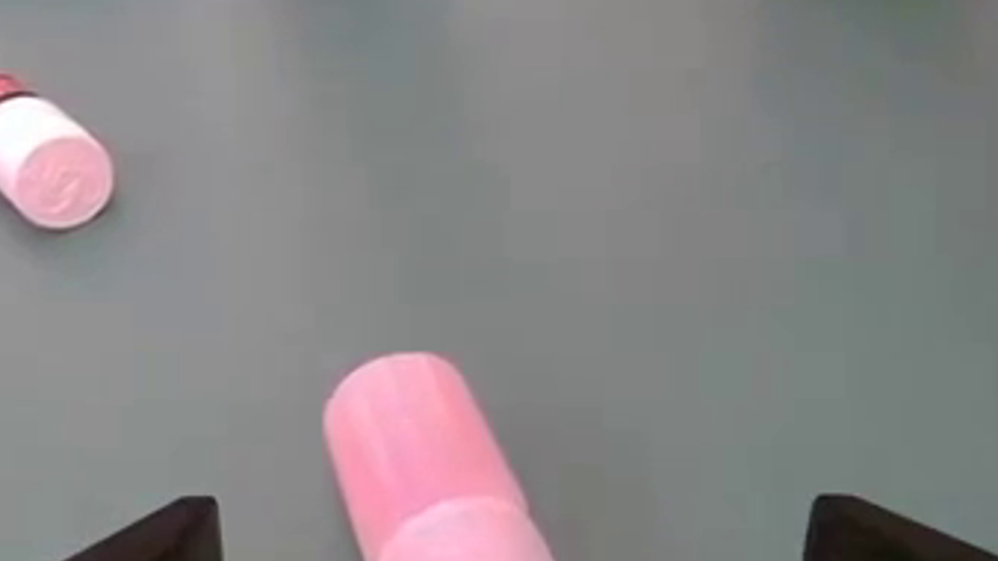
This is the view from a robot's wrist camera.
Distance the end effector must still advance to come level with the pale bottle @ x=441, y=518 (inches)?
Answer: 2.2 inches
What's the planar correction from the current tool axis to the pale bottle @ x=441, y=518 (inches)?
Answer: left 0.3 inches / down 1.2 inches
